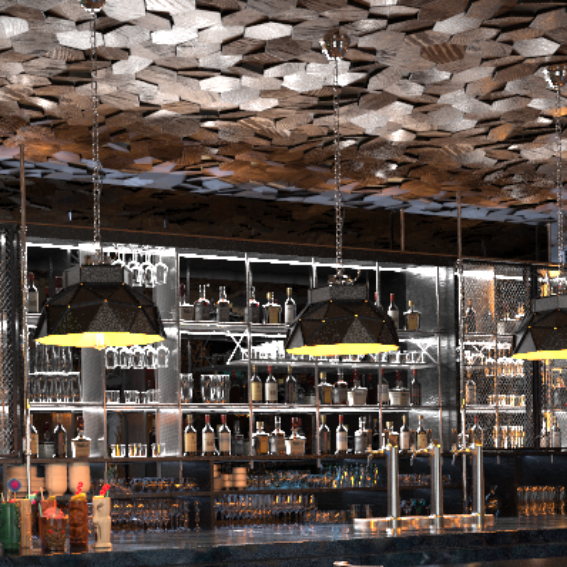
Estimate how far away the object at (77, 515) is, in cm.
537.9
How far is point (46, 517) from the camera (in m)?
5.40
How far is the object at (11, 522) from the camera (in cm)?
524.5
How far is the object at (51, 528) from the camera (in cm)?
517.4
